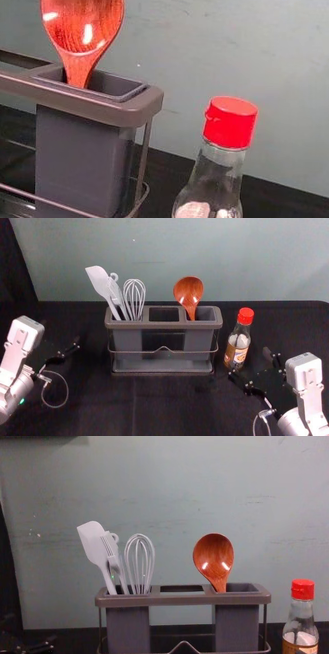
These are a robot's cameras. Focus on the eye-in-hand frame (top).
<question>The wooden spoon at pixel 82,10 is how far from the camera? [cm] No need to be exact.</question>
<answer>25 cm.</answer>
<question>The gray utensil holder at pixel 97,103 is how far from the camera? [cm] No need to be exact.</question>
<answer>20 cm.</answer>
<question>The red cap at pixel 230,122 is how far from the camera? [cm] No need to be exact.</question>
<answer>20 cm.</answer>
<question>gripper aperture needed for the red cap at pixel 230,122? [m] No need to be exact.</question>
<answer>0.03 m.</answer>
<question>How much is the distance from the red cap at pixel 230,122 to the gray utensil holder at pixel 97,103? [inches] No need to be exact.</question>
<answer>3 in.</answer>
